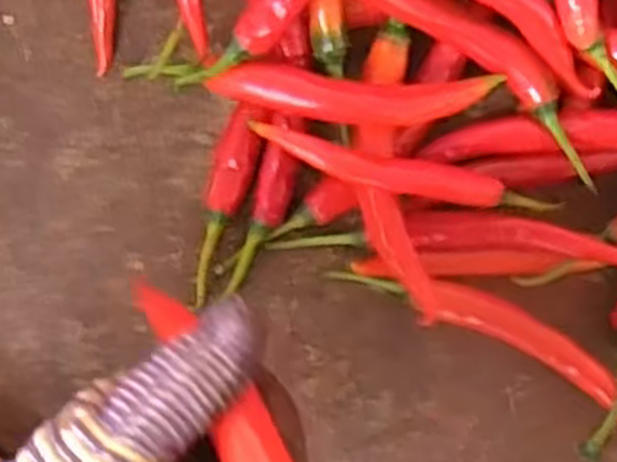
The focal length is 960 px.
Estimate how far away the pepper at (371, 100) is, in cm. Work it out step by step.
Opposite edges: (206, 81), (487, 96)
Physical size ≈ 11.2 cm
Size in the image = √((487 − 206)² + (96 − 81)²) = 281 px
Distance from the camera = focal length × physical size / size in the image = 960 × 11.2 / 281 = 38.3 cm
